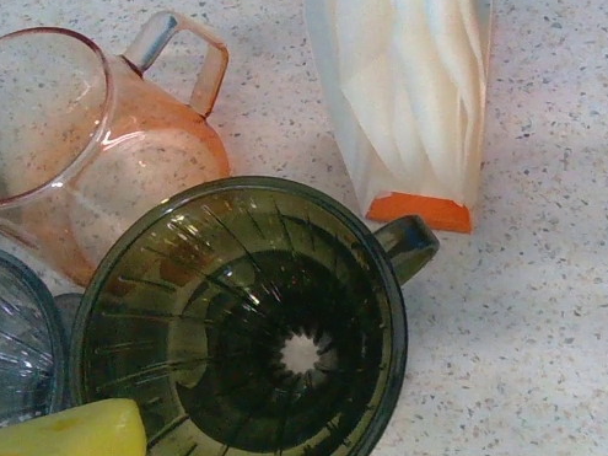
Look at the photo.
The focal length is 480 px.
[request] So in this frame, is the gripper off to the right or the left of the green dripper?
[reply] right
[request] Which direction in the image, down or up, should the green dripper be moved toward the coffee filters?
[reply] up
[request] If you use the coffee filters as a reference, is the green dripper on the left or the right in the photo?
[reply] left
